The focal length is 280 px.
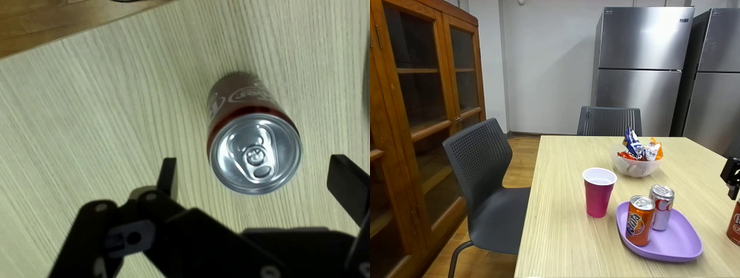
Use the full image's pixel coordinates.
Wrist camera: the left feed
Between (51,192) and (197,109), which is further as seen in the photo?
(51,192)

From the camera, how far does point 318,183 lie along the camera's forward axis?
28.5 cm

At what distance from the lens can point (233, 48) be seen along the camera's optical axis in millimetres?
237

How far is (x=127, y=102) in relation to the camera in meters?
0.264

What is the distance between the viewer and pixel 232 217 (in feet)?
1.019

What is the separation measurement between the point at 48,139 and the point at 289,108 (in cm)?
23.5

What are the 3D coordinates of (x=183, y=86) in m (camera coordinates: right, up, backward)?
(-0.001, 0.047, -0.254)

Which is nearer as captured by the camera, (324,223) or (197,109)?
(197,109)

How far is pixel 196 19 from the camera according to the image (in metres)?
0.230

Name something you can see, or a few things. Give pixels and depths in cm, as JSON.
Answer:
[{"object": "Dr Pepper can", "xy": [253, 133], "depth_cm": 15.6}, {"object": "pale wood-grain tabletop", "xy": [105, 116], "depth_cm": 27.1}]

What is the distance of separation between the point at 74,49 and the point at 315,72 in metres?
0.210

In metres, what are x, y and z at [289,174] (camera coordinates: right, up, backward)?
(0.063, -0.021, -0.167)

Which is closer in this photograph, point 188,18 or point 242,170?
point 242,170

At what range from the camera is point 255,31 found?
9.06 inches

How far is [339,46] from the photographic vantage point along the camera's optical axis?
0.230m

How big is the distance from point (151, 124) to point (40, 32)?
2.953 feet

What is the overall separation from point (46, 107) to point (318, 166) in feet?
0.887

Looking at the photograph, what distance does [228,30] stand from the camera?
231 millimetres
